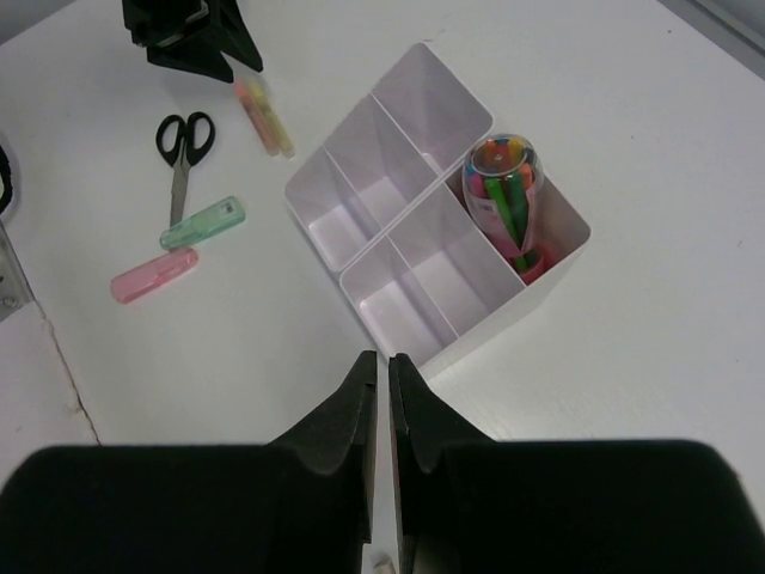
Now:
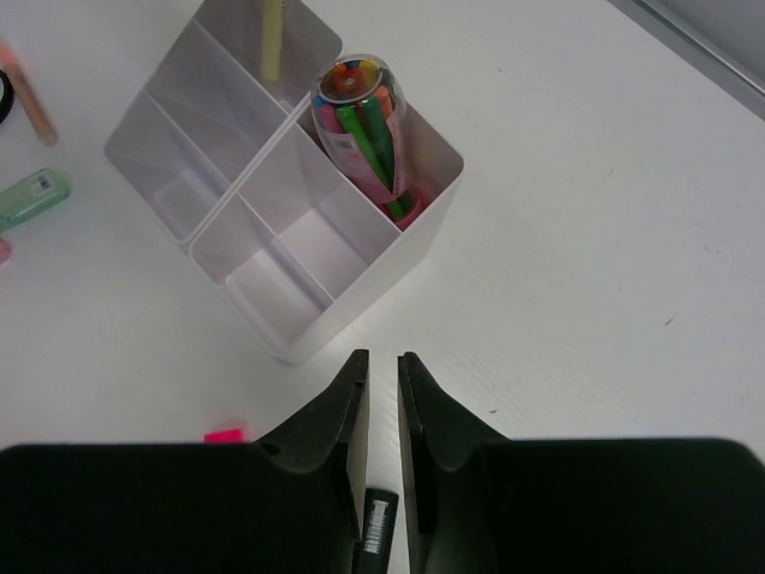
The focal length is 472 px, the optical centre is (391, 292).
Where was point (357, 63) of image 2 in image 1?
[506, 142]
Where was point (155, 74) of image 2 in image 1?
[333, 133]
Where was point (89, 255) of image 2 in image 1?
[253, 269]
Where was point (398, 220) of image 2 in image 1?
[522, 273]
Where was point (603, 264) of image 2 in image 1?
[721, 335]
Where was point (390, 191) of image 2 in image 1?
[518, 248]
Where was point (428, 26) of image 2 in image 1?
[565, 93]
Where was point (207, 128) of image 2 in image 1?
[361, 174]
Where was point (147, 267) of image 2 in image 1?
[297, 285]
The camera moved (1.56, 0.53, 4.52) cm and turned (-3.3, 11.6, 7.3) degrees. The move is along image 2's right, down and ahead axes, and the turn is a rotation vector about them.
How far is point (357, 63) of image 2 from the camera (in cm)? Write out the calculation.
In image 1: (506, 142)
Lens distortion: small
Without the rotation = (506, 142) rotated by (3.3, -11.6, -7.3) degrees = (388, 108)
Shift in y = 108 - 63 = 45 px
Pixels from centre = 108 - 292 = -184 px
Depth = (focal length * move down - pixels from centre * move ahead) / shift = (472 * 0.53 - (-184) * 4.52) / 45 = (250.16 - (-831.68)) / 45 = 1081.84 / 45 = 24.0 cm
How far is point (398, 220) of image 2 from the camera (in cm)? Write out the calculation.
In image 1: (522, 273)
Lens distortion: small
Without the rotation = (522, 273) rotated by (3.3, -11.6, -7.3) degrees = (419, 237)
Shift in x = 419 - 398 = 21 px
Pixels from centre = 419 - 391 = 28 px
Depth = (focal length * move right - pixels from centre * move ahead) / shift = (472 * 1.56 - 28 * 4.52) / 21 = (736.32 - 126.56) / 21 = 609.76 / 21 = 29.0 cm
